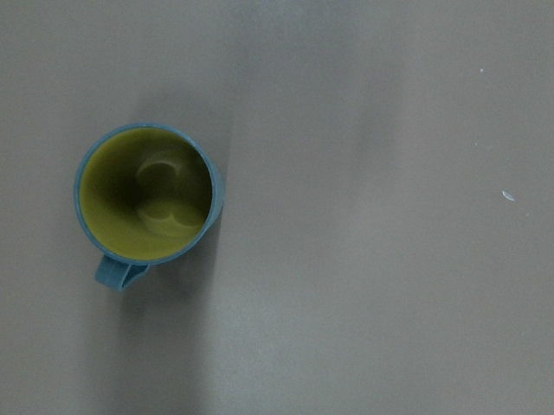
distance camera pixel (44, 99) 32.3 centimetres.
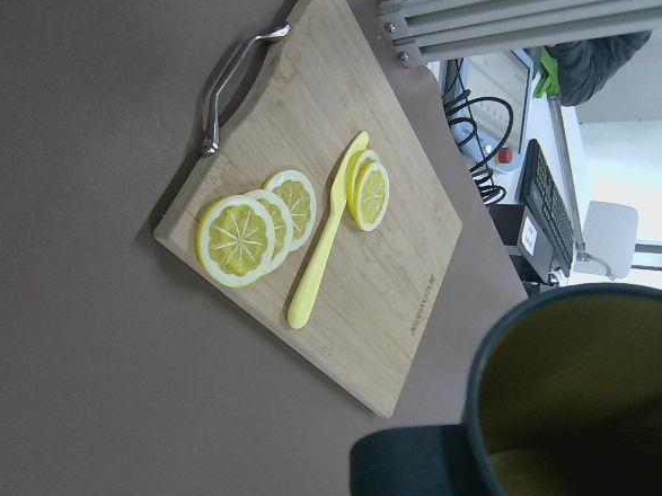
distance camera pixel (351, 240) 43.9 centimetres.
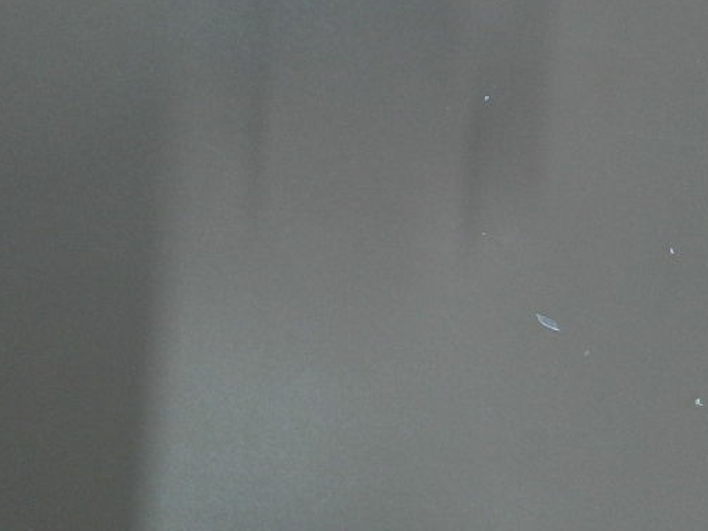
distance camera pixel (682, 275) 32.4 centimetres.
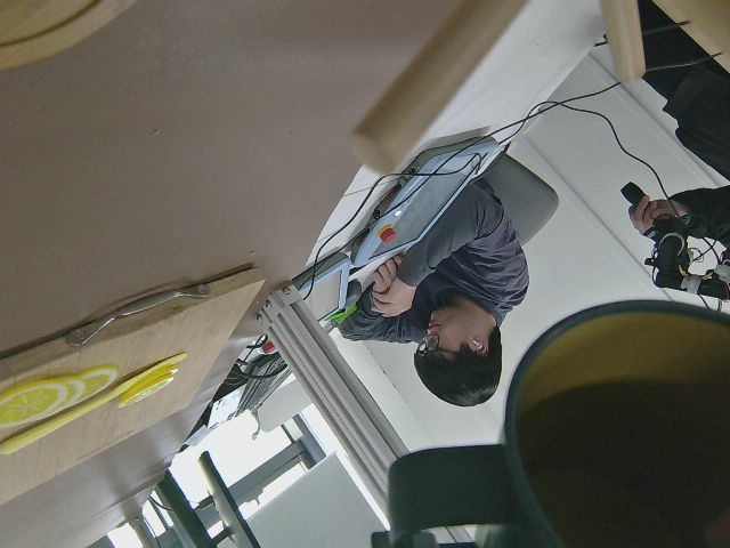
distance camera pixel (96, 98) 23.5 centimetres.
